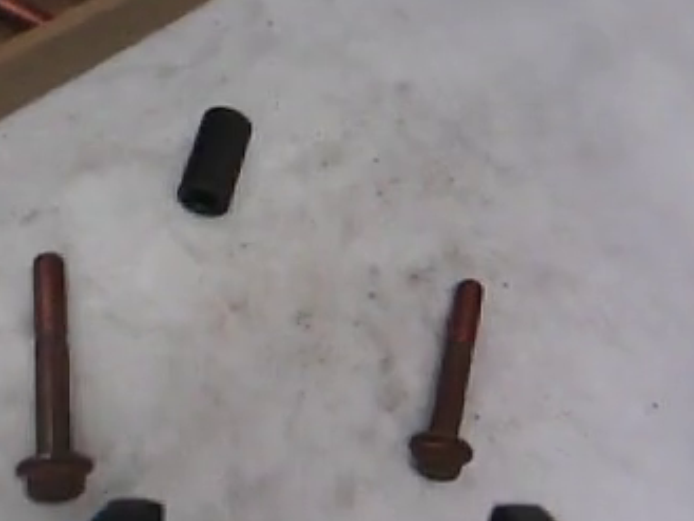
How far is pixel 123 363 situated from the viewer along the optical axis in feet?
1.030

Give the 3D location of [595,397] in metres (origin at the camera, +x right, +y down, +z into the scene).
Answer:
(0.088, 0.049, 0.374)

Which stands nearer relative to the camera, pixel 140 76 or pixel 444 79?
pixel 140 76

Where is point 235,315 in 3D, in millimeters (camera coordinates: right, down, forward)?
(-36, 18, 335)

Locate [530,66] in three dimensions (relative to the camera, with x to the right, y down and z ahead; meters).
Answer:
(0.075, -0.080, 0.433)

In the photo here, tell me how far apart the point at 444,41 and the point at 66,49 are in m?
0.161

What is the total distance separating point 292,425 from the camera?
32.6cm

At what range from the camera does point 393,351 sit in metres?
0.351

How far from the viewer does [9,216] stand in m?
0.320

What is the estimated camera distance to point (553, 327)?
14.98 inches

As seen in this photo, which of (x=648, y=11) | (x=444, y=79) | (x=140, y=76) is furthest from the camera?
(x=648, y=11)

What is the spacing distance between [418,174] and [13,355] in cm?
16.2

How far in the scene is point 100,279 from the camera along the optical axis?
1.059ft

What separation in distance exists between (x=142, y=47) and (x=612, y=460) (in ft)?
0.718

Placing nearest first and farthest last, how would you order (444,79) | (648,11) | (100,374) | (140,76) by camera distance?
(100,374)
(140,76)
(444,79)
(648,11)

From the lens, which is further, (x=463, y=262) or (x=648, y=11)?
(x=648, y=11)

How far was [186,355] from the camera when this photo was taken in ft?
1.059

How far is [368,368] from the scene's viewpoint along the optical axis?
13.57 inches

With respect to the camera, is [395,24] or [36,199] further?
[395,24]

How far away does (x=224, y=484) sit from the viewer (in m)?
0.310

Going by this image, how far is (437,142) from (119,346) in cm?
15.0

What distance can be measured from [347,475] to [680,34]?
0.889ft

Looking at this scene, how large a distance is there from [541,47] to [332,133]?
113 mm
